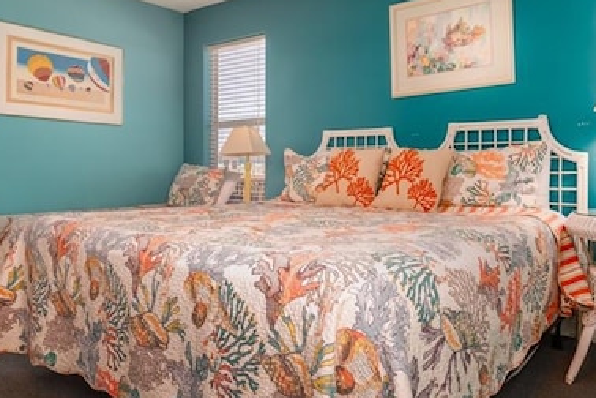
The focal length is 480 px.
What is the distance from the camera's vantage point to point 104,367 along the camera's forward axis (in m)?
1.75

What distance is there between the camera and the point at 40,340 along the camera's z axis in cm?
203

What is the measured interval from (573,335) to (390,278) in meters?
2.08

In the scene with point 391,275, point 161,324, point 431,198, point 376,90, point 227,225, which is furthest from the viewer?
point 376,90

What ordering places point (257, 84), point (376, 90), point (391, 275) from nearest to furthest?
point (391, 275)
point (376, 90)
point (257, 84)

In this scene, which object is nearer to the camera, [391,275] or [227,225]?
[391,275]

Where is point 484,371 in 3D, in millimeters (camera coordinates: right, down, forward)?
(552, 505, 1441)

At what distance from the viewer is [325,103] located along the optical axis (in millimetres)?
3731

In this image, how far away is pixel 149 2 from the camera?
14.3 feet

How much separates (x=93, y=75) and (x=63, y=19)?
1.53 feet

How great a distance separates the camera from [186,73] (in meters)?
4.71

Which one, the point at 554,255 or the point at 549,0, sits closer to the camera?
the point at 554,255

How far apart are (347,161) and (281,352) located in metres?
1.89

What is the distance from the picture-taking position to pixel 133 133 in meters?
4.34

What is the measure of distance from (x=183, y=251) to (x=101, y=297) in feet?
1.55

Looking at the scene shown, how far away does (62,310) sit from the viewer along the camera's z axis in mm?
1965

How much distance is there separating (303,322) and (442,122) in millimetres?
2353

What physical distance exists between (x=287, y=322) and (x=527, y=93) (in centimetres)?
233

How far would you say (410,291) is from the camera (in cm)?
117

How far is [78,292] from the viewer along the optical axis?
6.08 feet

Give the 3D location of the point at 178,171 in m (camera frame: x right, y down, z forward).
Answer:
(-1.12, -0.27, 4.59)

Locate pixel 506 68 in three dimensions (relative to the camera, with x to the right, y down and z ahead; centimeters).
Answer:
(127, -79, 286)

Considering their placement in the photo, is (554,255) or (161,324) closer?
(161,324)
